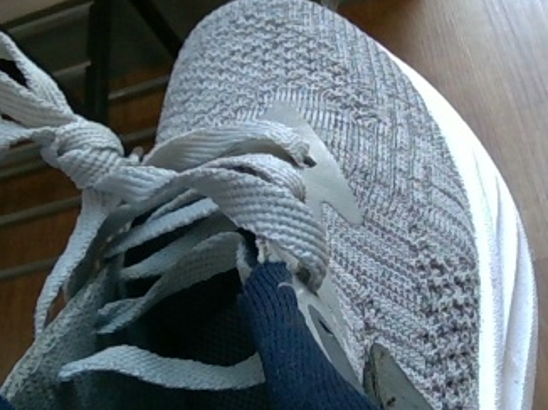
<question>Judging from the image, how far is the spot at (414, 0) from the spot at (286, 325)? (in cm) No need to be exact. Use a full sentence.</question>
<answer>A string stretched from the spot at (414, 0) to the spot at (286, 325) would measure 66 cm.</answer>
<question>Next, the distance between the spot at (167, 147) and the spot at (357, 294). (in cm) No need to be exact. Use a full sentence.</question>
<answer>The Euclidean distance from the spot at (167, 147) to the spot at (357, 294) measures 5 cm.</answer>
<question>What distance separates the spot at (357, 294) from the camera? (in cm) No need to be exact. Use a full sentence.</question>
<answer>Seen from the camera, the spot at (357, 294) lies at a depth of 13 cm.</answer>
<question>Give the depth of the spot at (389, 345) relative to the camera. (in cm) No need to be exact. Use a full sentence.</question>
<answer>Measured from the camera, the spot at (389, 345) is 13 cm away.</answer>
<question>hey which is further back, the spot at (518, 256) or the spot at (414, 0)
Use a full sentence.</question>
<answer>When the spot at (518, 256) and the spot at (414, 0) are compared by camera distance, the farther is the spot at (414, 0).</answer>
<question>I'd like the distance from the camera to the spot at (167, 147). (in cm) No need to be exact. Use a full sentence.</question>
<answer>In this image, the depth of the spot at (167, 147) is roughly 14 cm.</answer>
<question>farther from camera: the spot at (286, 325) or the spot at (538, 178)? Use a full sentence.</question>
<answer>Checking the spot at (286, 325) against the spot at (538, 178), the farther from the camera turns out to be the spot at (538, 178).</answer>
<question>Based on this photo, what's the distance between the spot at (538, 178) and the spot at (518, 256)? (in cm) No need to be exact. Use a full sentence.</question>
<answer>A straight line from the spot at (538, 178) to the spot at (518, 256) would be 45 cm long.</answer>
